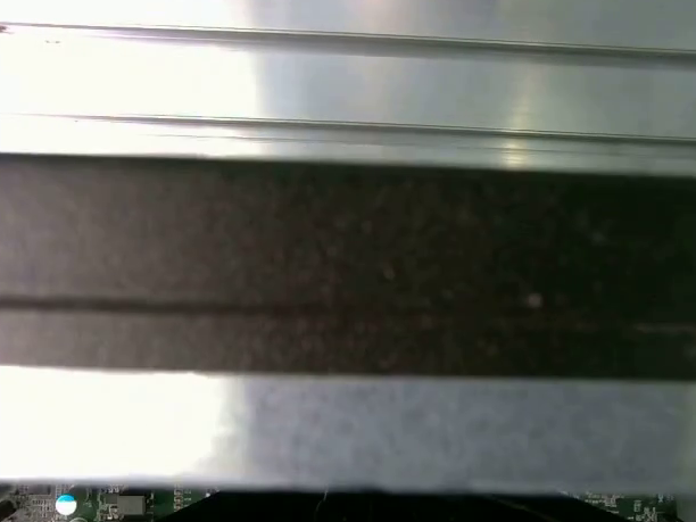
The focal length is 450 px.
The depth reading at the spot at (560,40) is 198 mm.
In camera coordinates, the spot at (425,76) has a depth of 200 mm.
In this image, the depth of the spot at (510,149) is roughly 201 mm.
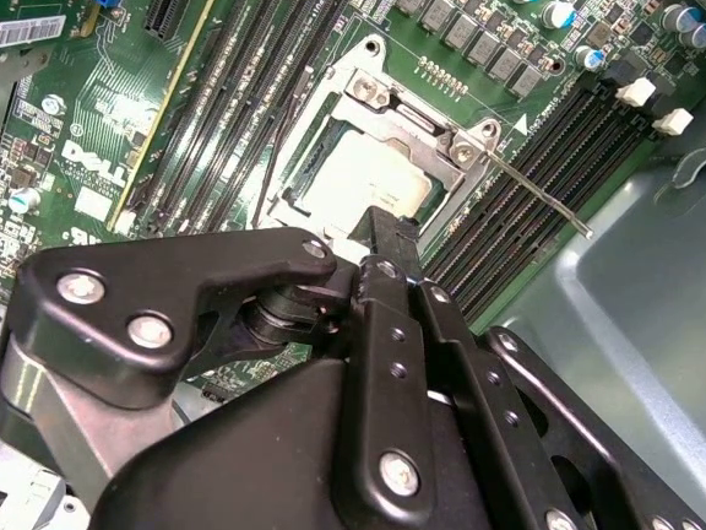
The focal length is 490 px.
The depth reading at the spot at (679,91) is 185 mm.
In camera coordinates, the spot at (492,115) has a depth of 189 mm.
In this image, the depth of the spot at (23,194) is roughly 196 mm.
